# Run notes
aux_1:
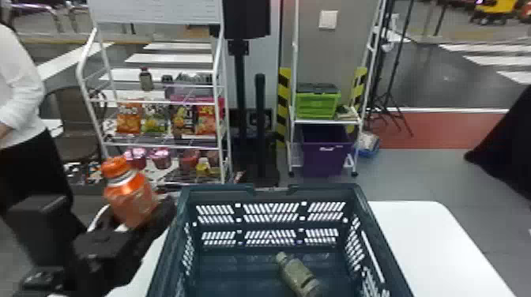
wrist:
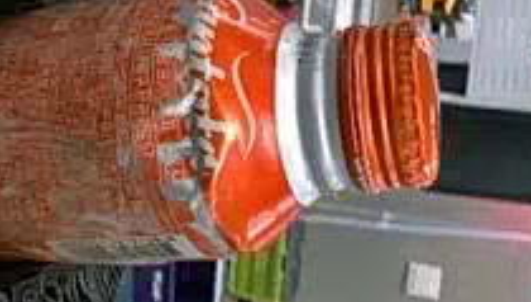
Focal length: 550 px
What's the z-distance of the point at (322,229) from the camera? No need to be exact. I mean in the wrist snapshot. 2.2 metres
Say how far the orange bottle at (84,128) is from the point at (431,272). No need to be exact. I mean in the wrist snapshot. 2.1 metres
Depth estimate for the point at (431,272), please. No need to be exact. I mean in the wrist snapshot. 2.0 metres
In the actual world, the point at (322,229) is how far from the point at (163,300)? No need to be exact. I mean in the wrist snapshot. 0.7 metres
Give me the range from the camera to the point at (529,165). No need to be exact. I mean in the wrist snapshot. 1.2 metres
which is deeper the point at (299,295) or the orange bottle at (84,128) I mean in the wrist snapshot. the point at (299,295)
